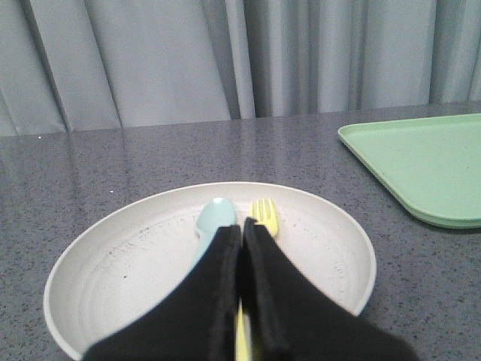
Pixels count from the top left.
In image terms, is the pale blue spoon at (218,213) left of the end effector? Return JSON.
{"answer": true}
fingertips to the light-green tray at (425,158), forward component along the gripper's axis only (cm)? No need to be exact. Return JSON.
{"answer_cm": 30}
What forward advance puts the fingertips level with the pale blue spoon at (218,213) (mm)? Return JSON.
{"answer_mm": 180}
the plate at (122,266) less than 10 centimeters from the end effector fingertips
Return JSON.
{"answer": false}
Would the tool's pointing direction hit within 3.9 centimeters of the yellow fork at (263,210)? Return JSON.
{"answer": false}
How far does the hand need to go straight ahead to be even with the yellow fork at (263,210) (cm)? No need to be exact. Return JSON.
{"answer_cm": 18}
